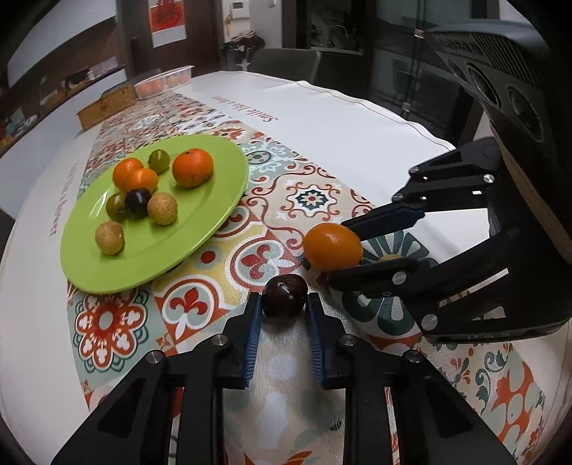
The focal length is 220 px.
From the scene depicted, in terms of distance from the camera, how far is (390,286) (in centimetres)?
9.7

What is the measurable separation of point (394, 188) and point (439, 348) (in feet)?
0.525

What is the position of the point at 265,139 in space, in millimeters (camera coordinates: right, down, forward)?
(-24, -136, 265)

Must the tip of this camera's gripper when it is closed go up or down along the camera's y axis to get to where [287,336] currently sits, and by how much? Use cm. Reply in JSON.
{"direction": "down", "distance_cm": 1.9}

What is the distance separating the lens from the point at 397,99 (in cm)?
99.3

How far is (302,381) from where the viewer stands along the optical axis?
10.3 cm

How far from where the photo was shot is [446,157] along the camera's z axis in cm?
10.6

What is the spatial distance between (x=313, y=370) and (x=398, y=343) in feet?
0.180

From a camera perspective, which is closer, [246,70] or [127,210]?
[127,210]

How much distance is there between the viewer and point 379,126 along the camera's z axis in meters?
0.311

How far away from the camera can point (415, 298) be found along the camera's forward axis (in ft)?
0.268

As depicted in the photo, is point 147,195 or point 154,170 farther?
point 154,170

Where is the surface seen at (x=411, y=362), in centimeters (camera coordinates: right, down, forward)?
(4.6, 4.3, 6.0)

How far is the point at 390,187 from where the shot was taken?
0.669 feet

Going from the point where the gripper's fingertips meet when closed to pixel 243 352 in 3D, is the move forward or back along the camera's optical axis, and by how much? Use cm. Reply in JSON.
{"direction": "back", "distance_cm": 5.6}

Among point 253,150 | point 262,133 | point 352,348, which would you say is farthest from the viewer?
point 262,133

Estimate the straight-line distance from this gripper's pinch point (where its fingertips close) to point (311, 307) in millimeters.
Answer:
28

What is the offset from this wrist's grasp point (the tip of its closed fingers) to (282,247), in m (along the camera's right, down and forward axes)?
(0.000, -0.032, 0.028)

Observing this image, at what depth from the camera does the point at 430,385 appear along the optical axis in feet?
0.161

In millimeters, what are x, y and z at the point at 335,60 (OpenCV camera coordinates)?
(504, -1783, 1557)

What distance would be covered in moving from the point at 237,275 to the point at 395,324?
109mm

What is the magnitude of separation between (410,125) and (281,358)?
1.413ft

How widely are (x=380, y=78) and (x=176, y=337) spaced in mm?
1534

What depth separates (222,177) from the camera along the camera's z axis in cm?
18.7

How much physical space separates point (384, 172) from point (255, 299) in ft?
0.657

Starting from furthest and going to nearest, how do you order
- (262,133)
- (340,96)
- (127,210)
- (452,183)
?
(340,96) > (262,133) > (127,210) > (452,183)

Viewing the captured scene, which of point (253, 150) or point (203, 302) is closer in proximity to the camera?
point (203, 302)
